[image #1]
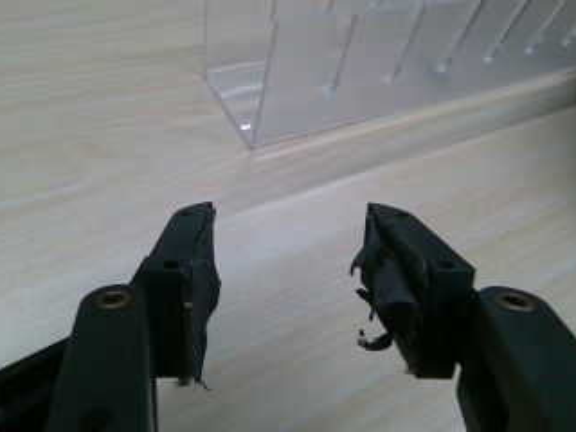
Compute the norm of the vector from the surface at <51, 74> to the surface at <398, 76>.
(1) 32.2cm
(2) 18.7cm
(2)
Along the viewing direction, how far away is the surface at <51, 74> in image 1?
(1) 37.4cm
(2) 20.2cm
(2)
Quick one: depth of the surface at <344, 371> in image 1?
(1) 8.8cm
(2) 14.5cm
(2)
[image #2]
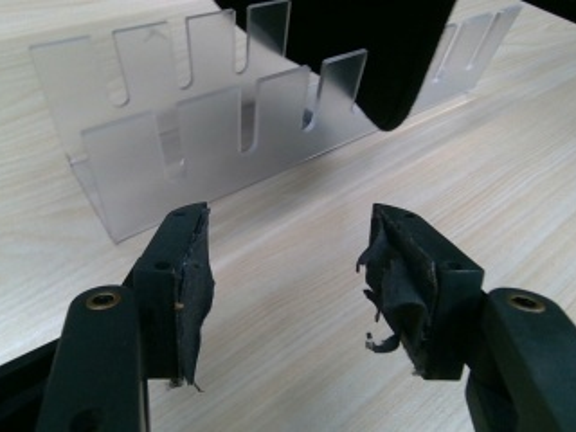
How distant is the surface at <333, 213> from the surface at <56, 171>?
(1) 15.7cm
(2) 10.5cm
(1)
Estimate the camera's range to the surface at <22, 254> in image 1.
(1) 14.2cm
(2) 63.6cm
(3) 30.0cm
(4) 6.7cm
(1)
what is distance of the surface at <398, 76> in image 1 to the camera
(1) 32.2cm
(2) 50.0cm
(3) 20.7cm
(3)
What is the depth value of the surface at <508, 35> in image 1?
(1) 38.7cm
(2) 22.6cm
(2)
